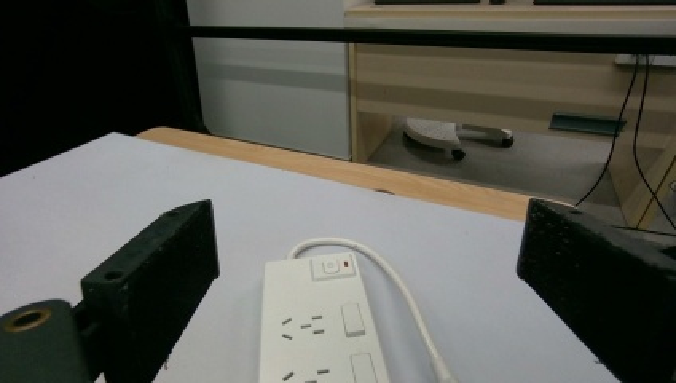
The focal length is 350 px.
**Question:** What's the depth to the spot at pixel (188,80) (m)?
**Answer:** 1.545 metres

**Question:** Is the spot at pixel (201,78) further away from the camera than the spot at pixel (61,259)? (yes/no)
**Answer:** yes

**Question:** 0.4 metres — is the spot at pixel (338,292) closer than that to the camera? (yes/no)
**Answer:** yes

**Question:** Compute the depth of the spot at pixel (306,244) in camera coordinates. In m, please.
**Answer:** 0.368 metres

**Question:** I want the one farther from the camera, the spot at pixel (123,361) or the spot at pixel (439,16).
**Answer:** the spot at pixel (439,16)

